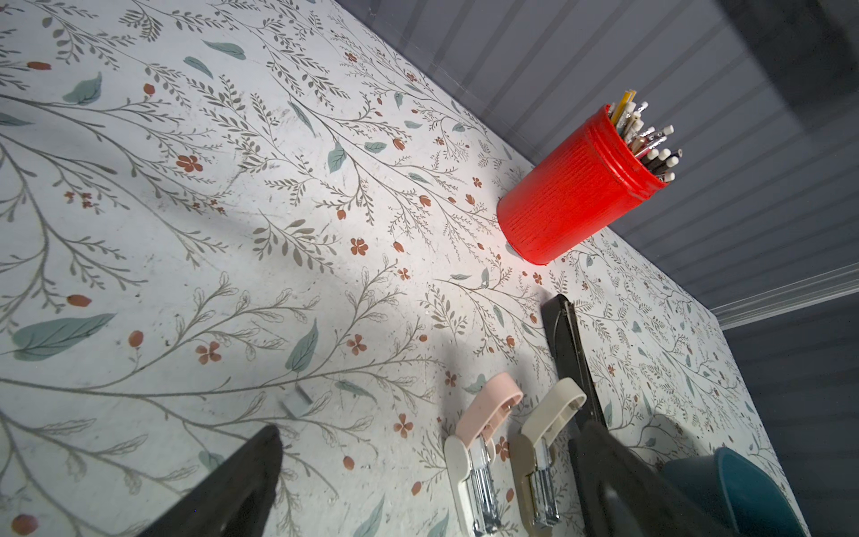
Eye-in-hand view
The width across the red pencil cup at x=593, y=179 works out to 95 millimeters.
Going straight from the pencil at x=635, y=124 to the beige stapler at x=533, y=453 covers 272 millimeters.
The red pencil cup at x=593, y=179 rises 146 millimeters from the table.
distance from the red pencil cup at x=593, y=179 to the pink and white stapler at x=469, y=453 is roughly 260 millimeters
